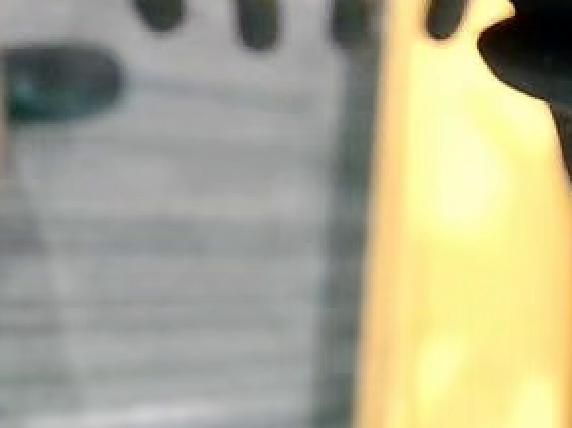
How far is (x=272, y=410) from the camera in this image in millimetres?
576

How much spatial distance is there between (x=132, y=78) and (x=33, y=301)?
19.7cm

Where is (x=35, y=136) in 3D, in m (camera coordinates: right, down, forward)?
(-0.197, -0.062, 0.480)

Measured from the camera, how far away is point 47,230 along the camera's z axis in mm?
490

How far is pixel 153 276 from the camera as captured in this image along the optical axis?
52.6cm

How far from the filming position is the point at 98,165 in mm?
501

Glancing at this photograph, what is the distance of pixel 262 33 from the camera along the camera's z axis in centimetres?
17.8

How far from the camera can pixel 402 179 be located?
15.91 inches

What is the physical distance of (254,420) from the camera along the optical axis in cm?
56.8

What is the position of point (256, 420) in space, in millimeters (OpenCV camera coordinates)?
(-25, 184, 569)

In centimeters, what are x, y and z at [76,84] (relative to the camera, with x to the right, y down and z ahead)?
(-16.8, -10.5, 48.4)

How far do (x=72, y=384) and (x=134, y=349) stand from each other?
55 mm

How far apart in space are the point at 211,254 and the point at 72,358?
0.459 ft

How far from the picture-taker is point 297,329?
0.58 metres

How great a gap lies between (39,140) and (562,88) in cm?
47.8

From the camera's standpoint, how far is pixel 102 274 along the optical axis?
0.51 metres
